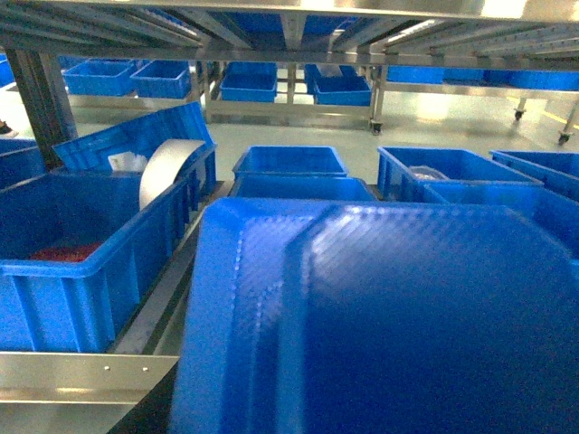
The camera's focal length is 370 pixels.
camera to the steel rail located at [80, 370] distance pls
I'd estimate 52.2 cm.

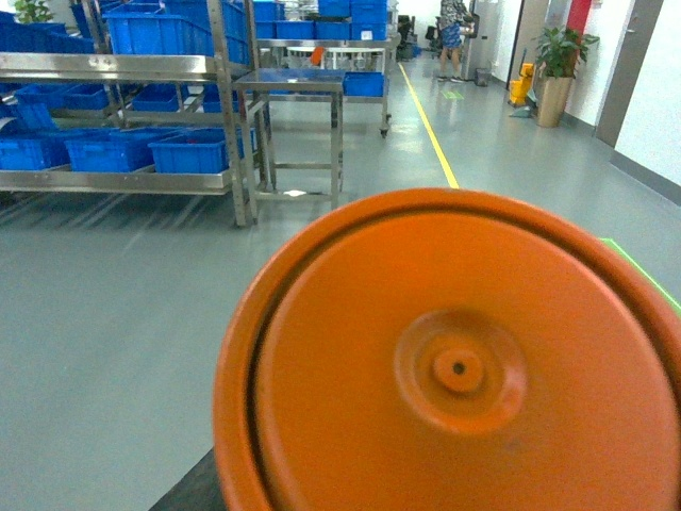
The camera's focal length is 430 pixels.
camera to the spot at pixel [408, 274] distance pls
I'd estimate 9.1 cm.

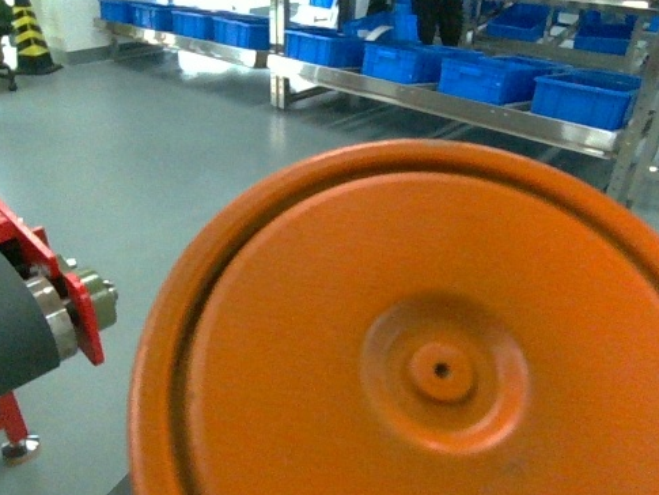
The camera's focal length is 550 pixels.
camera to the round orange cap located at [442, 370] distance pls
I'd estimate 11.1 cm.

